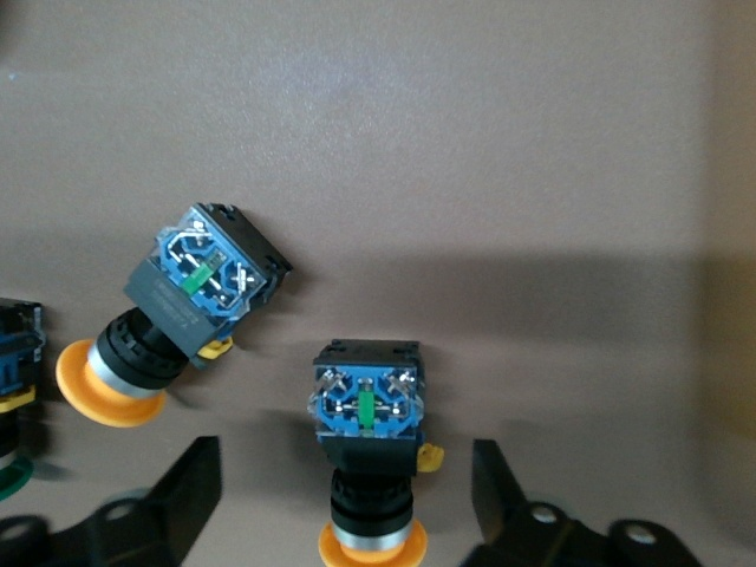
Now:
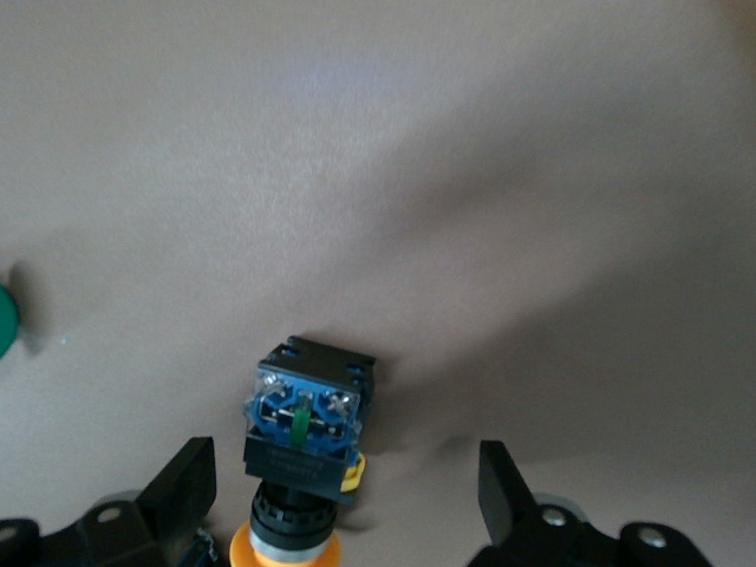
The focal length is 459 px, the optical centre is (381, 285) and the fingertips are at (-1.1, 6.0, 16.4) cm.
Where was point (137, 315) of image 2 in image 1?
[103, 100]
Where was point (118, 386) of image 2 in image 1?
[43, 153]
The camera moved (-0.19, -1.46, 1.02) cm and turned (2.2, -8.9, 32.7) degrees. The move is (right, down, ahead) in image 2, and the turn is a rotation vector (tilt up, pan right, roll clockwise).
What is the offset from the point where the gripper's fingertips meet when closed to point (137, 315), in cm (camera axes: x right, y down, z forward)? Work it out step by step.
Match in image 1: (103, 100)
Lens distortion: small
With the camera's turn undone = (103, 100) rotated by (-2.2, 8.9, -32.7) degrees = (147, 277)
Parallax in y = 277 − 315 = -38 px
Pixels from centre = 277 − 285 = -8 px
Depth = (focal length × move down − pixels from centre × move ahead) / parallax = (459 × (-1.46) − (-8) × 1.02) / (-38) = (-670.14 − (-8.16)) / (-38) = -661.98 / (-38) = 17.4 cm
Right of the camera = (x − centre x) × depth / focal length = (137 − 381) × 17.4 / 459 = -9.2 cm
Down from the camera = (y − centre y) × depth / focal length = (315 − 285) × 17.4 / 459 = 1.1 cm
Offset = (right, down, depth) − fingertips = (-9.2, 1.1, 17.4) − (-1.1, 6.0, 16.4) = (-8.1, -4.9, 1.0) cm
Would the fingertips close on that exact spot? no
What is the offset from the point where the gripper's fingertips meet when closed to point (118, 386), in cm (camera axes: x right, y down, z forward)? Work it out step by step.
Match in image 1: (43, 153)
Lens distortion: small
With the camera's turn undone = (43, 153) rotated by (-2.2, 8.9, -32.7) degrees = (130, 347)
Parallax in y = 347 − 386 = -39 px
Pixels from centre = 347 − 285 = 62 px
Depth = (focal length × move down − pixels from centre × move ahead) / parallax = (459 × (-1.46) − 62 × 1.02) / (-39) = (-670.14 − 63.24) / (-39) = -733.38 / (-39) = 18.8 cm
Right of the camera = (x − centre x) × depth / focal length = (118 − 381) × 18.8 / 459 = -10.8 cm
Down from the camera = (y − centre y) × depth / focal length = (386 − 285) × 18.8 / 459 = 4.1 cm
Offset = (right, down, depth) − fingertips = (-10.8, 4.1, 18.8) − (-1.1, 6.0, 16.4) = (-9.7, -1.9, 2.4) cm
Would the fingertips close on that exact spot? no
